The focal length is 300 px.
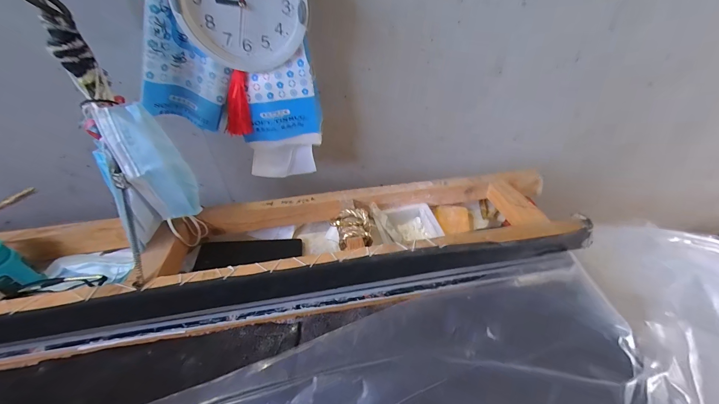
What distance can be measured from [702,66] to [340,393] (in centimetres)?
102.0

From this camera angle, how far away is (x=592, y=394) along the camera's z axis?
315 millimetres

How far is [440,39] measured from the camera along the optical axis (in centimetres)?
54.7

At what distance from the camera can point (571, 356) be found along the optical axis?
0.36 meters

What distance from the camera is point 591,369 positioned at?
0.34 m

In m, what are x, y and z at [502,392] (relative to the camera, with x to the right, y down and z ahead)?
(0.160, 0.212, 0.337)

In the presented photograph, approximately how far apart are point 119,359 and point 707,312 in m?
0.95

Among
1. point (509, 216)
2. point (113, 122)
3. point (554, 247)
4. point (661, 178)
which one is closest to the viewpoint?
point (113, 122)

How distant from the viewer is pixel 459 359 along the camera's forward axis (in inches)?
14.22

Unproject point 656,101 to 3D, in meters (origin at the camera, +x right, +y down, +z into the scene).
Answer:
(0.720, -0.243, 0.732)

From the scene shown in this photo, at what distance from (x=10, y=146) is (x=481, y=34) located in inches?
30.47

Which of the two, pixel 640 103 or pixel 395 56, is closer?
pixel 395 56

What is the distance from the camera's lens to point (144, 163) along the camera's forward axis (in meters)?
0.36

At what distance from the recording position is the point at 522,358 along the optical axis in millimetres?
360

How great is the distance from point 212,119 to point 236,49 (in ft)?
0.35

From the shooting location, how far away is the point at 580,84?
0.68 m

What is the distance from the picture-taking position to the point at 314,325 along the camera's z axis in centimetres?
41.1

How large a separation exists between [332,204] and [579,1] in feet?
1.88

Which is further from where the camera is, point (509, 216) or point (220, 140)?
point (220, 140)

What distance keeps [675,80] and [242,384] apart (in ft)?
3.47

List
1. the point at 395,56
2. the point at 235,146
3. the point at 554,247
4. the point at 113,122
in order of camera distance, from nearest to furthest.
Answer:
the point at 113,122, the point at 554,247, the point at 395,56, the point at 235,146

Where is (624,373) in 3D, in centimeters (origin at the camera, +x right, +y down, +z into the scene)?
(29.7, 19.2, 33.9)

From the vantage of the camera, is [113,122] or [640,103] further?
[640,103]
